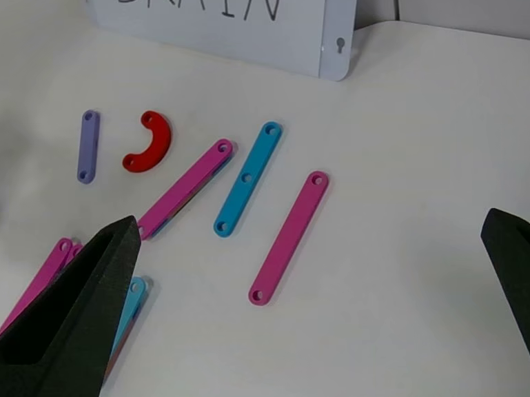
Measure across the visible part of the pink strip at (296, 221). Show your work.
True size ≈ 13.0 cm
Opposite edges: (255, 304), (322, 172)
Size in the image = √((322 - 255)² + (304 - 172)²) = 148 px
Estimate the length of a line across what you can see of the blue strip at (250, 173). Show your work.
True size ≈ 12.0 cm
Opposite edges: (219, 235), (276, 122)
Size in the image = √((276 - 219)² + (235 - 122)²) = 127 px
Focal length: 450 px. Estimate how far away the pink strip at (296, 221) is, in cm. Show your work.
Depth = focal length · true size / size in the image = 450 · 13.0 / 148 = 39.5 cm
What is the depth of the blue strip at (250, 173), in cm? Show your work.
Depth = focal length · true size / size in the image = 450 · 12.0 / 127 = 42.5 cm
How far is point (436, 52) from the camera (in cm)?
39.8
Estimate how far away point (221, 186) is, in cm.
43.3
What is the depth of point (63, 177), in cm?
50.2
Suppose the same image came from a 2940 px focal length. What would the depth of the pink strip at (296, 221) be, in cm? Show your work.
Depth = focal length · true size / size in the image = 2940 · 13.0 / 148 = 258.2 cm
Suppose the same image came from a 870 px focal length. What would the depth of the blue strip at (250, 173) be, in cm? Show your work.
Depth = focal length · true size / size in the image = 870 · 12.0 / 127 = 82.2 cm
